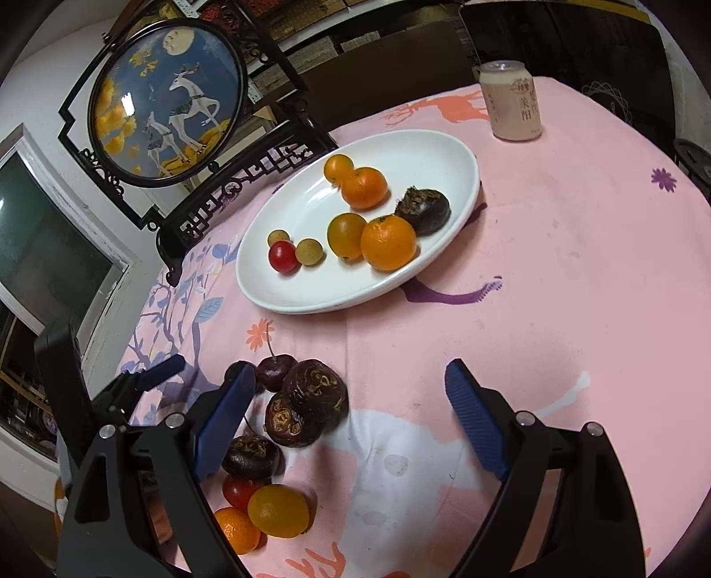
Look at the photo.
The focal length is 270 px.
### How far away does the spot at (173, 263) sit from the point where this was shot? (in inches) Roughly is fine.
approx. 18 in

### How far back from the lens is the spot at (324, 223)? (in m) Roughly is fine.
approx. 0.29 m

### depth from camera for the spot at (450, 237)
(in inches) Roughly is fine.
approx. 6 in

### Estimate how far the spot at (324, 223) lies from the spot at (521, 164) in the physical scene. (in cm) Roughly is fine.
approx. 22 cm

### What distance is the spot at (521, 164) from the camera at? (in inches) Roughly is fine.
approx. 8 in

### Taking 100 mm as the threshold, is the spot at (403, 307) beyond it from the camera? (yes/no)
yes

